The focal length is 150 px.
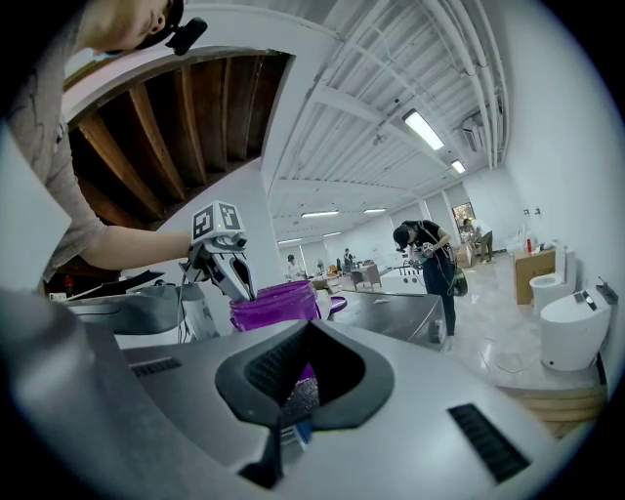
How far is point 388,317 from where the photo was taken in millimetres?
350

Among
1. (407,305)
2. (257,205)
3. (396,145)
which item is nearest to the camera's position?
(407,305)

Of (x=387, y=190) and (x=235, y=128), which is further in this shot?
(x=387, y=190)

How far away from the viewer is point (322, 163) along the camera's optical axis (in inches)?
91.45

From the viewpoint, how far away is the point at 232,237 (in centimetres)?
26.7

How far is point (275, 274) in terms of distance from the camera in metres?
1.66

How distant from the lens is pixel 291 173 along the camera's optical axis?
239.6 centimetres

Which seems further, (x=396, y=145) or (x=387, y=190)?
(x=387, y=190)

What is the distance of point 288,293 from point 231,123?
1587mm

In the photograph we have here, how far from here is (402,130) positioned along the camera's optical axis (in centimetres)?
148.6

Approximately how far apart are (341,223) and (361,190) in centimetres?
139.1

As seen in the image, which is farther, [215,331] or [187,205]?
[187,205]

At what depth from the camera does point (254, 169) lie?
5.543ft

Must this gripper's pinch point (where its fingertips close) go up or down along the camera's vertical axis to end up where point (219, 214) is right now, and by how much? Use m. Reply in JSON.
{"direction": "up", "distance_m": 0.110}

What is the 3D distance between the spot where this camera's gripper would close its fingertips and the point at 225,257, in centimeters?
20.4

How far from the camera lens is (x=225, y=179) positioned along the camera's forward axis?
1.46m

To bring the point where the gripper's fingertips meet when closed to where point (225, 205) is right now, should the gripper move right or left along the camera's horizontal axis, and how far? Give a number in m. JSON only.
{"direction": "left", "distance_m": 0.162}

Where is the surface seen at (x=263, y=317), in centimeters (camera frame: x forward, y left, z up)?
(19.8, 7.5, -10.4)

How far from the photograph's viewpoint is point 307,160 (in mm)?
2150

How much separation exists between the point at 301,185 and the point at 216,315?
2.49m

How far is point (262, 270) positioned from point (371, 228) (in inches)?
158.60

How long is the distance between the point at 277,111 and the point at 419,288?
339.4 centimetres

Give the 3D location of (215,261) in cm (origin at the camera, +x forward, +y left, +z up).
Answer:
(21.8, 16.4, -2.3)

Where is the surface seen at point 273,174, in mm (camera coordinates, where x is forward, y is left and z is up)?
(1931, 568, 1039)

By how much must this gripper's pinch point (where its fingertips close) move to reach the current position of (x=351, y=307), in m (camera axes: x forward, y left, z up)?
(0.420, -0.148, -0.175)

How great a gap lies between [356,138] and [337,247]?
11.969ft

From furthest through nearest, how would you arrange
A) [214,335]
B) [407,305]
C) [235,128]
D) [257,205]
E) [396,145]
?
1. [396,145]
2. [257,205]
3. [235,128]
4. [214,335]
5. [407,305]
